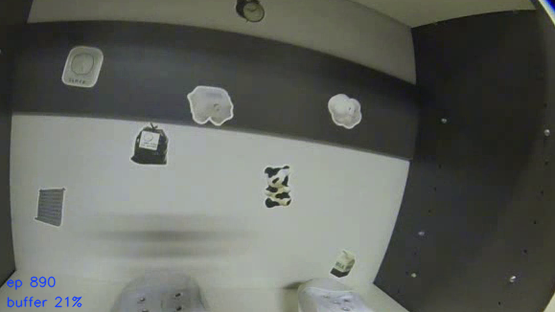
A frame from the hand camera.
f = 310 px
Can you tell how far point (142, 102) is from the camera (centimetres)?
28.0 cm

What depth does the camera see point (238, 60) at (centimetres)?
31.5 cm

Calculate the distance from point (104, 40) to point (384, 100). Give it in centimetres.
34.8 cm

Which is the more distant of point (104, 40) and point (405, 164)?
Point (405, 164)

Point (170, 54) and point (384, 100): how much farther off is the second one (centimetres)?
11.1 cm

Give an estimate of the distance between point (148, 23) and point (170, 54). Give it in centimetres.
4.7 cm

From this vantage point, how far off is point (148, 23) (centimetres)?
27.4 cm

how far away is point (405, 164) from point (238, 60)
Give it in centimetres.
27.9 cm

